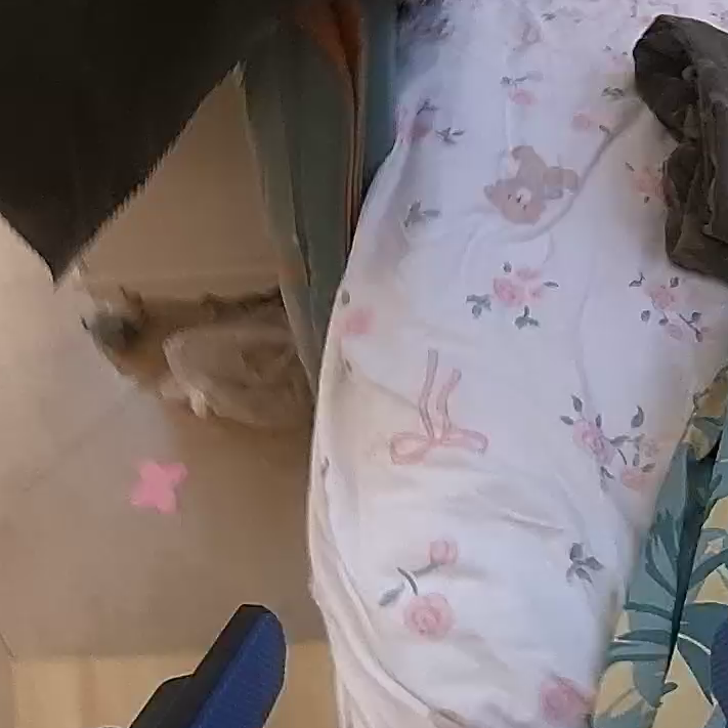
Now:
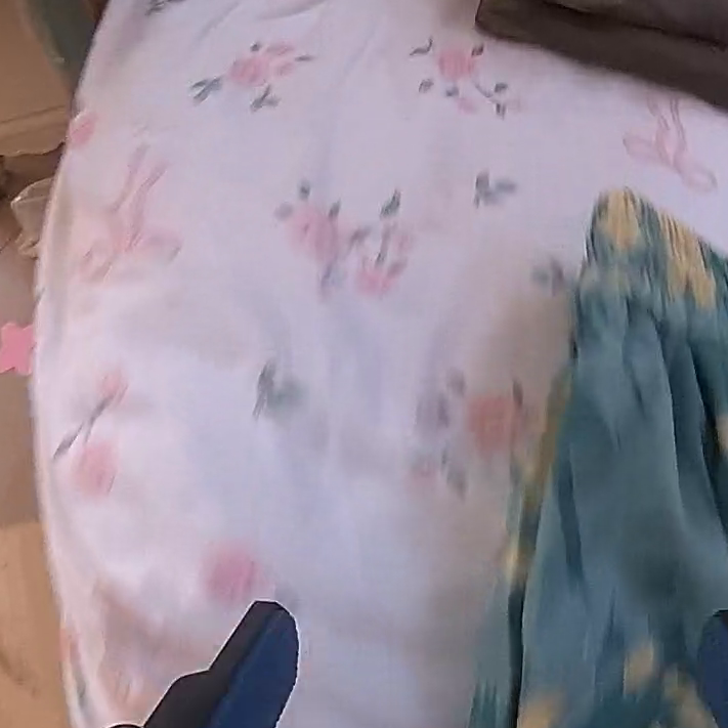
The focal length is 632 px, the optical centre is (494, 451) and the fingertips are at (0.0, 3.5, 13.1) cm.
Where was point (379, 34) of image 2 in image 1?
[601, 264]
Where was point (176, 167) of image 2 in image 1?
[470, 373]
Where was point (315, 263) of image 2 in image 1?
[595, 463]
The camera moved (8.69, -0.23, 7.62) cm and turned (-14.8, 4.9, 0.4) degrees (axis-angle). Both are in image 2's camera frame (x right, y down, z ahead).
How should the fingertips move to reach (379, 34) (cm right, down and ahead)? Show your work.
In image 1: (601, 264)
Lens distortion: too large to triangulate
Estimated depth ≈ 24.5 cm
Right of the camera ≈ -5.4 cm
Down from the camera ≈ -19.5 cm
Offset = (right, down, depth) - fingertips = (-5.4, -19.5, 24.5) - (0.0, 3.5, 13.1) = (-5.4, -23.0, 11.4) cm
Between the fingers? no
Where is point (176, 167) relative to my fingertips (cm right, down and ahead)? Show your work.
In image 1: (470, 373)
Lens distortion: too large to triangulate
Estimated depth ≈ 20.8 cm
Right of the camera ≈ -12.5 cm
Down from the camera ≈ -11.2 cm
Offset = (right, down, depth) - fingertips = (-12.5, -11.2, 20.8) - (0.0, 3.5, 13.1) = (-12.5, -14.7, 7.7) cm
Between the fingers? no
